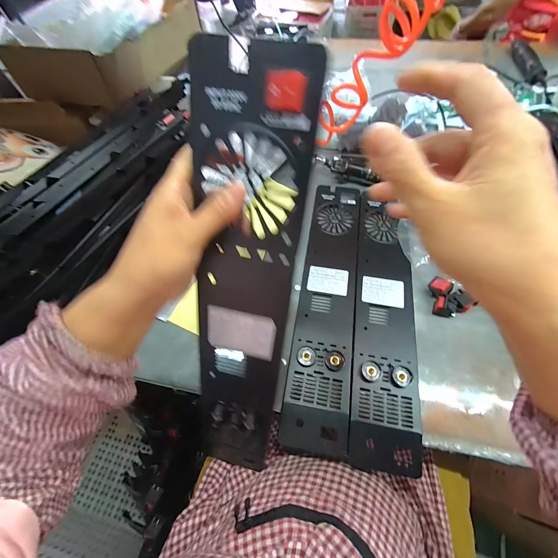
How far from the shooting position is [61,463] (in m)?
0.232

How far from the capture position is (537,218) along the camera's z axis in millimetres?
116

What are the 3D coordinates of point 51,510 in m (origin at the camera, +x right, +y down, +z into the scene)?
(-0.197, 0.201, 0.226)

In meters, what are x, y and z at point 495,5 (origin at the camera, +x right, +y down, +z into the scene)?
(0.875, -1.107, 1.054)

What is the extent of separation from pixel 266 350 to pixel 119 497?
1153 mm

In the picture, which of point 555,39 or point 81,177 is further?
point 555,39

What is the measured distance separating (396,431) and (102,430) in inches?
46.91

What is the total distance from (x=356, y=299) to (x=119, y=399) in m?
0.364

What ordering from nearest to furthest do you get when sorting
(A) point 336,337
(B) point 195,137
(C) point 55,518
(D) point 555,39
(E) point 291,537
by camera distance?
(B) point 195,137
(C) point 55,518
(E) point 291,537
(A) point 336,337
(D) point 555,39

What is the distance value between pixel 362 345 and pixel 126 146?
0.553m

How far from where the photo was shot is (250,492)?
357 mm

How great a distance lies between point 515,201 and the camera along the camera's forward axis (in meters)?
0.117

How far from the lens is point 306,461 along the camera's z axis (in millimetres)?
383

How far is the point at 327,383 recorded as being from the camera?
1.290 feet

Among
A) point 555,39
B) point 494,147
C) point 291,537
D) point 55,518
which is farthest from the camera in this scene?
point 555,39

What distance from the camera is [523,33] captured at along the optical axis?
1.040 m

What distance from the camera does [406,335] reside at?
425 millimetres

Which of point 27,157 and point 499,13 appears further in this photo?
point 499,13

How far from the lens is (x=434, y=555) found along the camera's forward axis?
0.344 m

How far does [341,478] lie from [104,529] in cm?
102.3

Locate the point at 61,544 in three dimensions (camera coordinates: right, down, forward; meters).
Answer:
(-0.616, 0.754, 0.738)

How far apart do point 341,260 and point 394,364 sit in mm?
202
